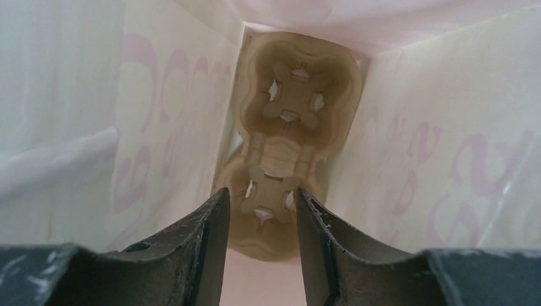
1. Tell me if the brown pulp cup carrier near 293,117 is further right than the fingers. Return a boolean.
True
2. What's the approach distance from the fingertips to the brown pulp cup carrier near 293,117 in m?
Approx. 0.127 meters
